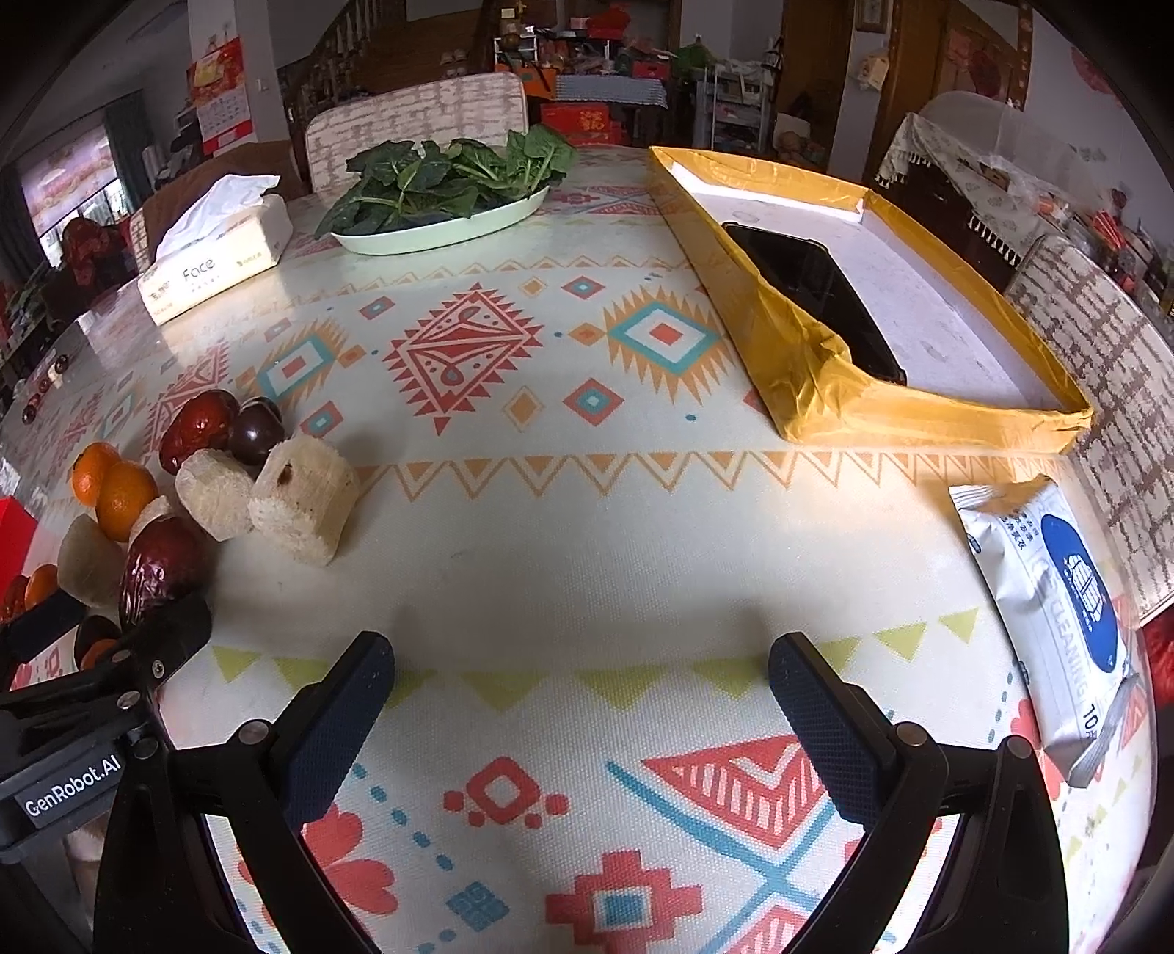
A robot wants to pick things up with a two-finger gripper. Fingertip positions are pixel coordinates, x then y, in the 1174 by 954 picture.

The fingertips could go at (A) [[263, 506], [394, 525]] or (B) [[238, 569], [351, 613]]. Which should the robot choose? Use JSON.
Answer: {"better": "A", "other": "slips"}

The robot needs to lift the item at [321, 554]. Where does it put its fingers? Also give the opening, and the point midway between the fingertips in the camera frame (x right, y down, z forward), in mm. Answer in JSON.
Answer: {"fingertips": [[251, 608], [349, 431]], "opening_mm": 74, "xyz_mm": [-95, 2, 132]}

